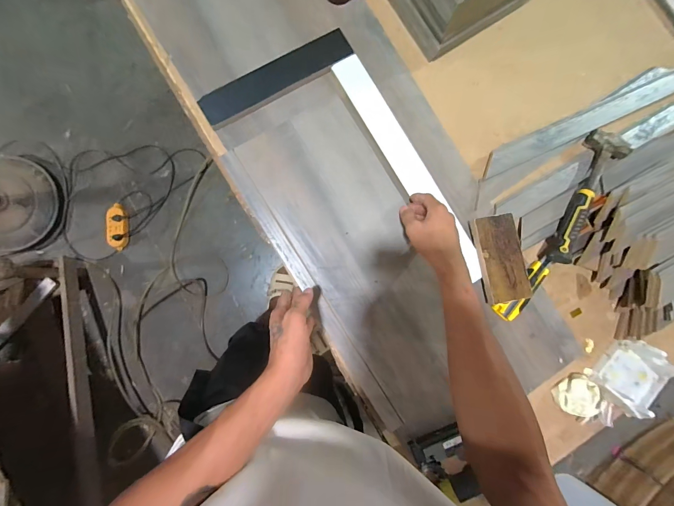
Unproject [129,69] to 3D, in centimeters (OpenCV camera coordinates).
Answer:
(-93.0, -82.4, 133.2)

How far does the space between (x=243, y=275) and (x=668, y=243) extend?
4.207 feet

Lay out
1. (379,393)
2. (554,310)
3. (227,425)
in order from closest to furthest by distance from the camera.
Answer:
(227,425)
(379,393)
(554,310)

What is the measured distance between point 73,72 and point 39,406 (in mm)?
1339

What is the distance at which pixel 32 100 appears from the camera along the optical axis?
4.056ft

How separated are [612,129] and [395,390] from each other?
64.8cm

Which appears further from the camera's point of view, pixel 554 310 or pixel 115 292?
pixel 115 292

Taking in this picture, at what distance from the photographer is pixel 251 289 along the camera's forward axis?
1.33 meters

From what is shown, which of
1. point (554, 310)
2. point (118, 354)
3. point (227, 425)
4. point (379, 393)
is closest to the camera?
point (227, 425)

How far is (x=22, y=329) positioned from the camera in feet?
3.58

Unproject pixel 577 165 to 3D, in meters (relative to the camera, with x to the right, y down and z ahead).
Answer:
(0.462, -0.168, 0.571)

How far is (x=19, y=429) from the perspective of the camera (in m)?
1.01

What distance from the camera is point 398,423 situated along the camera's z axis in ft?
1.61

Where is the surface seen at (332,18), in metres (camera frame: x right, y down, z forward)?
(-0.007, -0.425, 0.538)

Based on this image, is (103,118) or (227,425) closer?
(227,425)

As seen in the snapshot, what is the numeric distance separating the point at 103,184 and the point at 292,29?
118.1 centimetres

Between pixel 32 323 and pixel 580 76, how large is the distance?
1.79 m

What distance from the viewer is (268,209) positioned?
49.5 centimetres

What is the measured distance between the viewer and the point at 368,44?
543 millimetres

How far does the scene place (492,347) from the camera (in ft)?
1.16

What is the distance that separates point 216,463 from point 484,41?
2.562 feet

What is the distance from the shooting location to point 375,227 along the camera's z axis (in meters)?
0.51

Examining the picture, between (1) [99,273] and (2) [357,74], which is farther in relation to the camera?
(1) [99,273]
